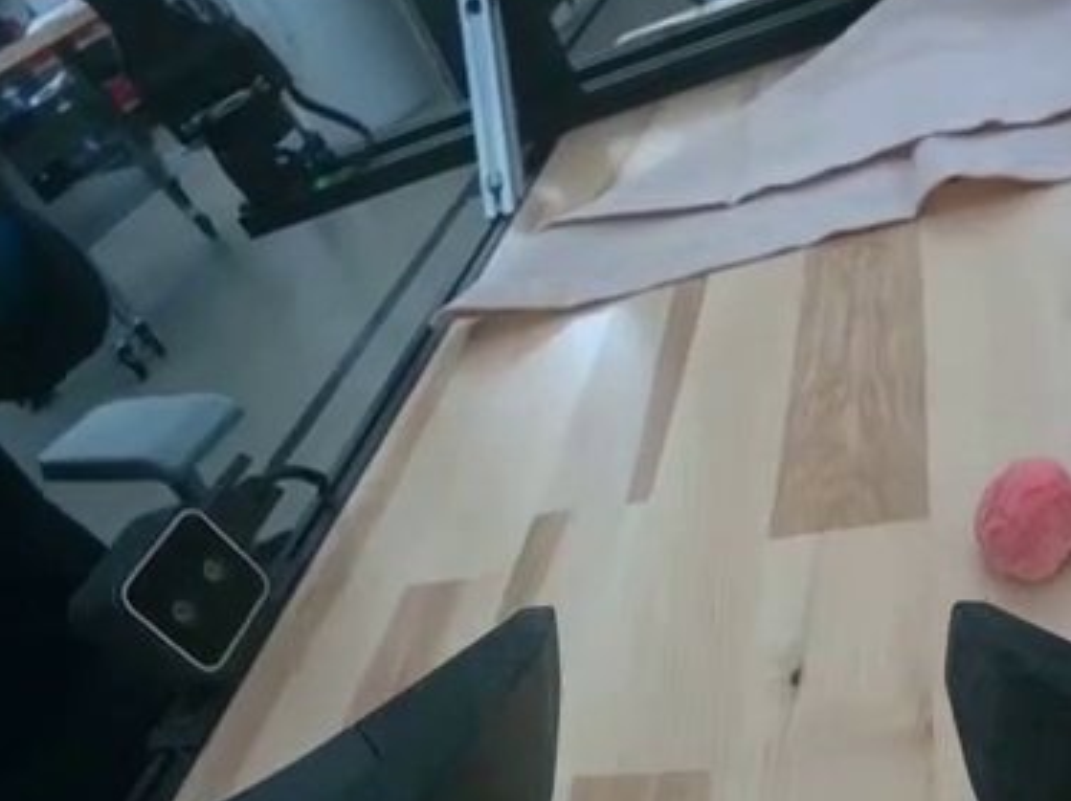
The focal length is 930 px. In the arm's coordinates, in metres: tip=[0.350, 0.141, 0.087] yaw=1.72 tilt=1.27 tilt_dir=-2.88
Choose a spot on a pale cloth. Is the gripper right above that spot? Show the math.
Pale cloth: pixel (1023, 58)
Where the gripper would land: below the picture
Gap right in the picture ≈ 0.132 m
Gap up in the picture ≈ 0.372 m
Picture right, in the arm's axes = (cos(yaw), sin(yaw)) = (cos(1.72), sin(1.72)) = (-0.149, 0.989)
Picture up, in the arm's axes = (-sin(yaw), cos(yaw)) = (-0.989, -0.149)
Move = gap right × picture right + gap up × picture up = 0.132 × (-0.149, 0.989) + 0.372 × (-0.989, -0.149) = (-0.388, 0.075) m
Target = tip + move = (0.350, 0.141) + (-0.388, 0.075) = (-0.038, 0.216) m
Distance to move = √((-0.388)² + 0.075²) = 0.395 m
Lined up (within 0.02 m)? 0.395 ≥ 0.02, so no
